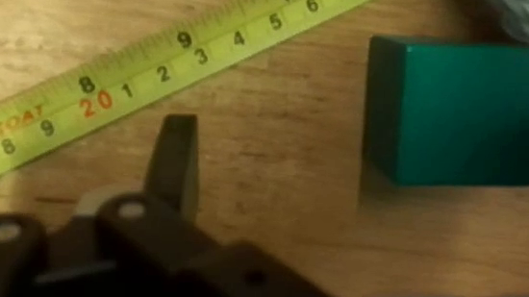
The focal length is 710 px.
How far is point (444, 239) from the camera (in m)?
0.18
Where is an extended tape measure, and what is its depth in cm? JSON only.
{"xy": [81, 100], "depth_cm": 16.5}
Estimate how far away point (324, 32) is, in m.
0.17
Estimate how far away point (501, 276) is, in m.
0.19
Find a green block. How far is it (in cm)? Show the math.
Location: (452, 93)
Endpoints: (447, 185), (459, 45)
Apparent size = sqrt((459 - 447)^2 + (185 - 45)^2) = 141 px
True size ≈ 3.1 cm
Distance = focal length * true size / apparent size = 710 * 3.1 / 141 = 15.6 cm
